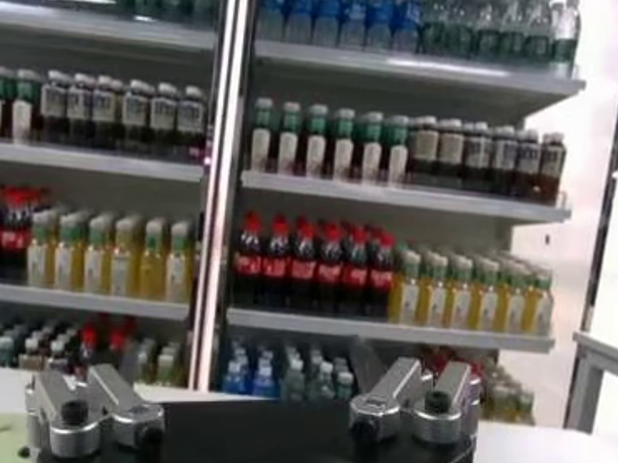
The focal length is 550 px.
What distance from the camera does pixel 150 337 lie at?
1571mm

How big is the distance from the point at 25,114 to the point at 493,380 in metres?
1.430

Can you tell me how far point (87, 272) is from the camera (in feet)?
4.480

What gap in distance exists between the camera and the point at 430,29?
1.513 metres

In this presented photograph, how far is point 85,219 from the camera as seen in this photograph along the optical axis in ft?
4.644

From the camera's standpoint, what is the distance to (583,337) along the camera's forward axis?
4.328 feet

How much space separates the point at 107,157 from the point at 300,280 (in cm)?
58.4

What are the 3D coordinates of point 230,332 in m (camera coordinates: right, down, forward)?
(-0.234, 0.299, 1.589)

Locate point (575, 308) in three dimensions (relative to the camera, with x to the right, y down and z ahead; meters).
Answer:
(0.688, 0.204, 1.475)

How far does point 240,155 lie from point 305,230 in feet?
0.881

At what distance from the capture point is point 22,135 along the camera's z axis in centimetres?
135.0

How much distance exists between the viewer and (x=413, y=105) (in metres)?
1.724

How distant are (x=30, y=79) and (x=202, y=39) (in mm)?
454

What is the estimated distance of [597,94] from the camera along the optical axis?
1533 mm

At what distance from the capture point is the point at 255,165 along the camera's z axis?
1441 millimetres

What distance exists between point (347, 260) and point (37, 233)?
0.809 metres

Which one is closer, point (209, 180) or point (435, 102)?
point (209, 180)

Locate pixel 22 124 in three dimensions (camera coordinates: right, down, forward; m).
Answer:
(-0.734, -0.276, 1.346)

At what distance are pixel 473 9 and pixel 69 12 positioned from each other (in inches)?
42.02
